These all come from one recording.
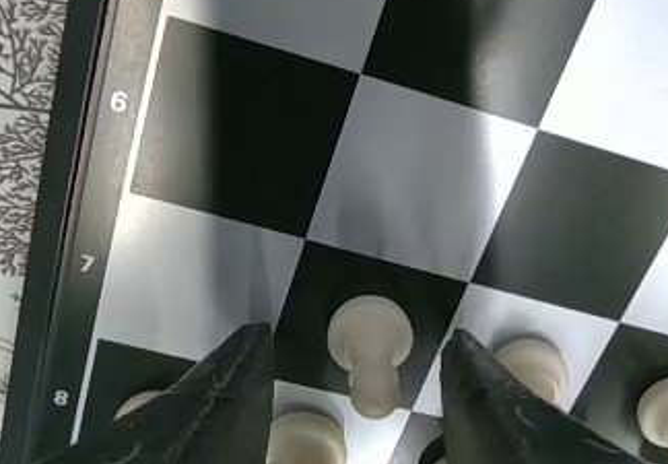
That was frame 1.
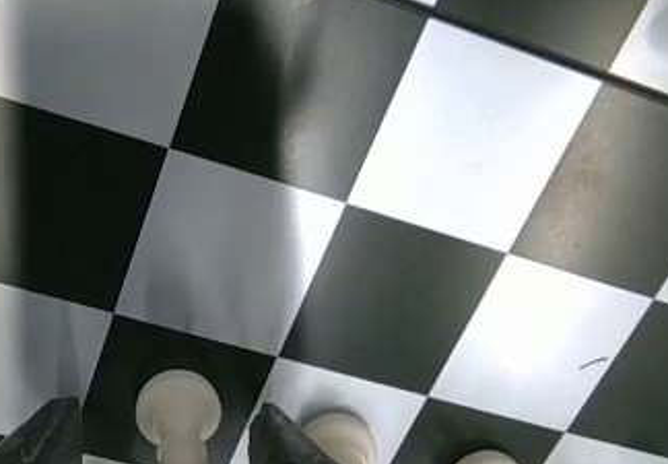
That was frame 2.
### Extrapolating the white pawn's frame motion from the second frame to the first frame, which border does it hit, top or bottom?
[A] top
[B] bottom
[A] top

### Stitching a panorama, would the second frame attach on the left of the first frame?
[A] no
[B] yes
[A] no

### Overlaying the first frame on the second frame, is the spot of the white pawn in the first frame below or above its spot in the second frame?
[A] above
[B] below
[A] above

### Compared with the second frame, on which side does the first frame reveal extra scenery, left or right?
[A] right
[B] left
[B] left

